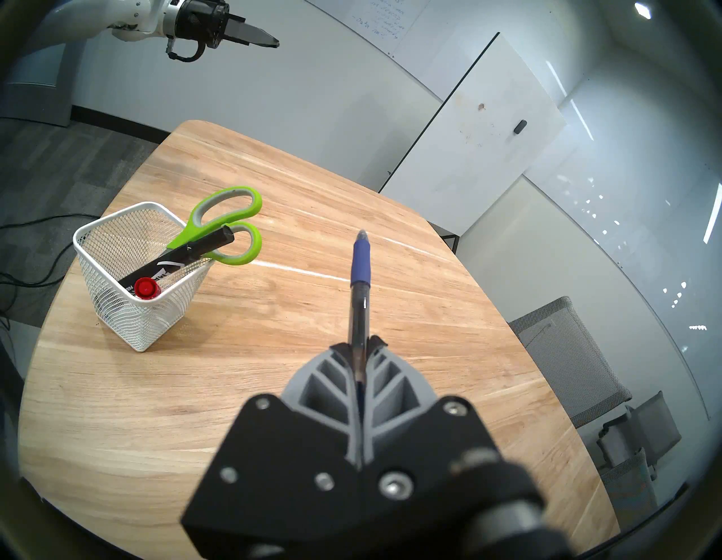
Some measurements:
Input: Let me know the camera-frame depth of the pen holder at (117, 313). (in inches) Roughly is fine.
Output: 8
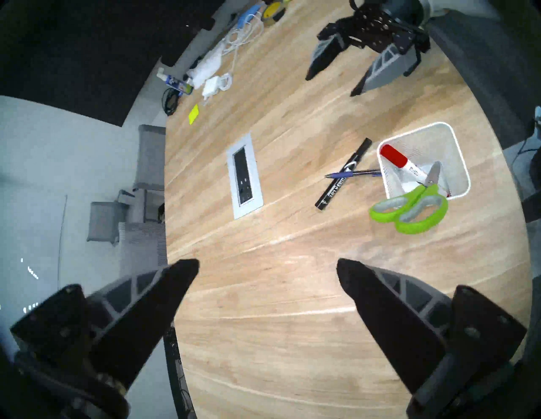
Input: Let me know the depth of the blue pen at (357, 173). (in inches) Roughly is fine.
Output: 15
